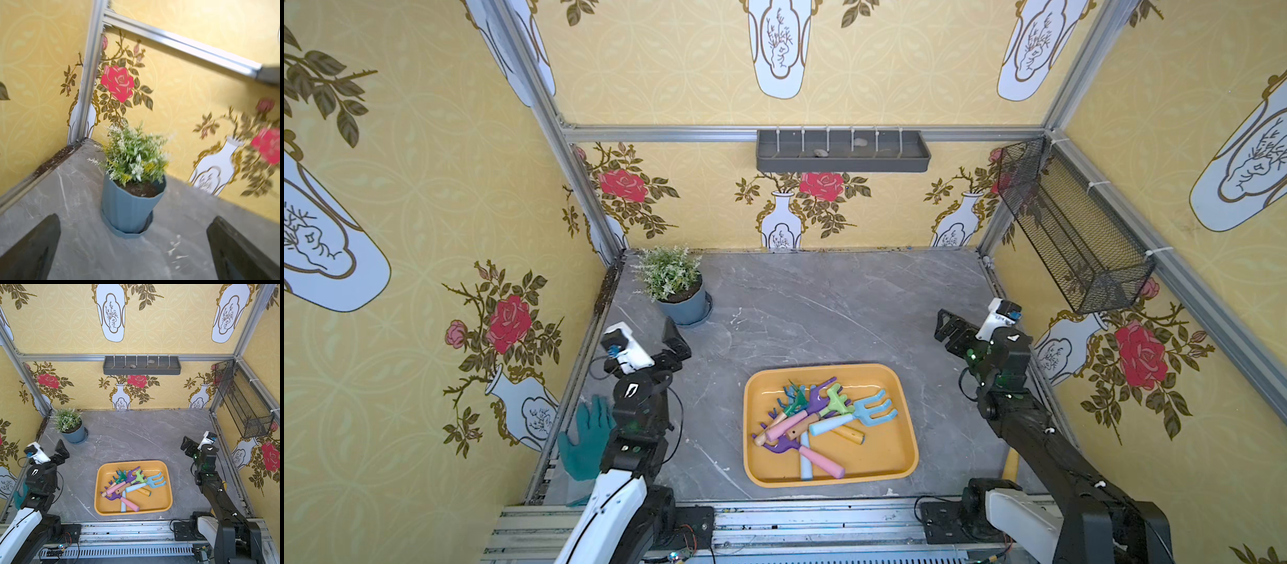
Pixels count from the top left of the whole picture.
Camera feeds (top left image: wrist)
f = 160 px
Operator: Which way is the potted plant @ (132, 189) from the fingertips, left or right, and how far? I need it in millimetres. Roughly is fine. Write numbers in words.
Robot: Right three millimetres.
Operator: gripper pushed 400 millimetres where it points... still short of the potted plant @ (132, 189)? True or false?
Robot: False.
